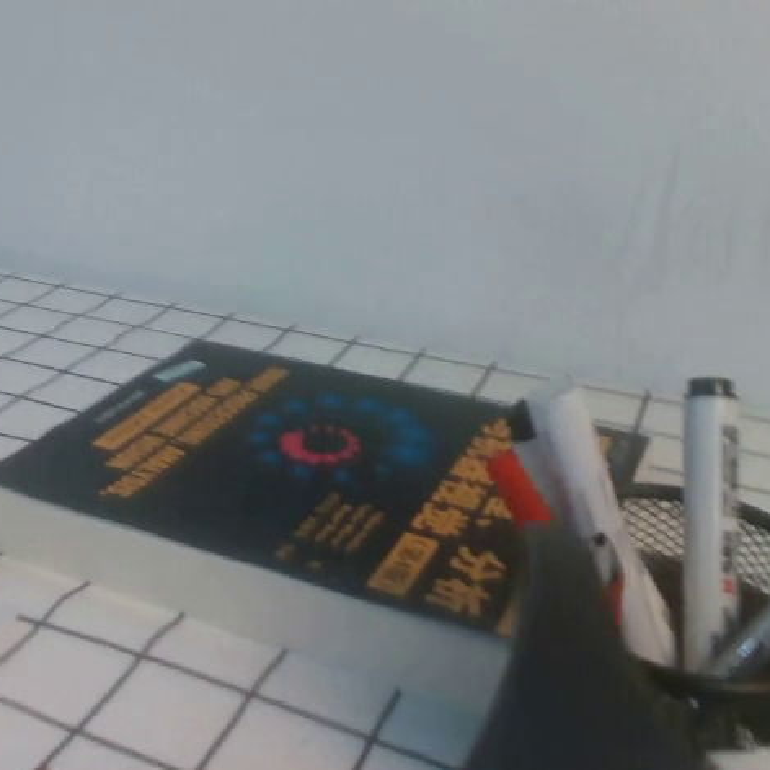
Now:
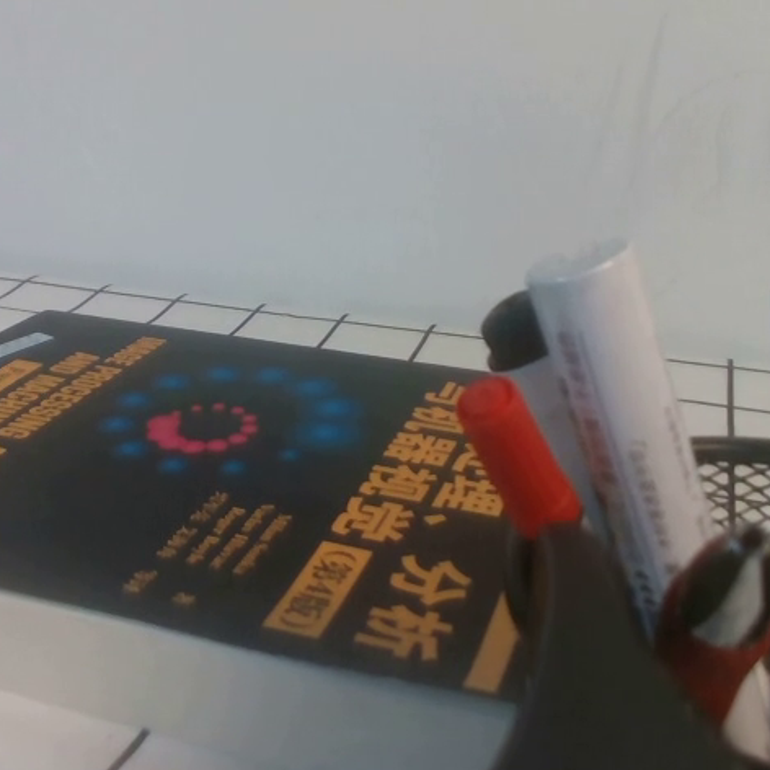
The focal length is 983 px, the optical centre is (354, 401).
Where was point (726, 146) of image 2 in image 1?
[735, 238]
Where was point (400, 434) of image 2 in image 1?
[462, 458]
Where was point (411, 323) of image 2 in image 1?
[476, 359]
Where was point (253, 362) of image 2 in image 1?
[355, 394]
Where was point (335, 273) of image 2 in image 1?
[418, 316]
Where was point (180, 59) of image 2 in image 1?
[305, 144]
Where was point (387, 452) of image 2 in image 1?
[452, 471]
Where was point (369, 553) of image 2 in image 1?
[437, 543]
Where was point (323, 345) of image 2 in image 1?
[405, 377]
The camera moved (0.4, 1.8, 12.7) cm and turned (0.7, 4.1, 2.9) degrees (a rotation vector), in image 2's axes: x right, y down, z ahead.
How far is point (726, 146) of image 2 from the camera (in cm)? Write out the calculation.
Match in image 1: (735, 238)
Lens distortion: small
Corrected for the turn = (735, 238) rotated by (-0.7, -4.1, -2.9) degrees = (647, 237)
Shift in y = 237 − 146 = 91 px
Pixels from centre = 237 − 401 = -164 px
Depth = (focal length × move down − pixels from centre × move ahead) / shift = (983 × 1.8 − (-164) × 12.7) / 91 = (1769.4 − (-2082.8)) / 91 = 3852.2 / 91 = 42.3 cm
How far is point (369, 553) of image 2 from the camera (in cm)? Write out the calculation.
Match in image 1: (437, 543)
Lens distortion: small
Corrected for the turn = (437, 543) rotated by (-0.7, -4.1, -2.9) degrees = (374, 552)
Shift in x = 374 − 369 = 5 px, too small to triangulate
Depth by eye ≈ 26.6 cm
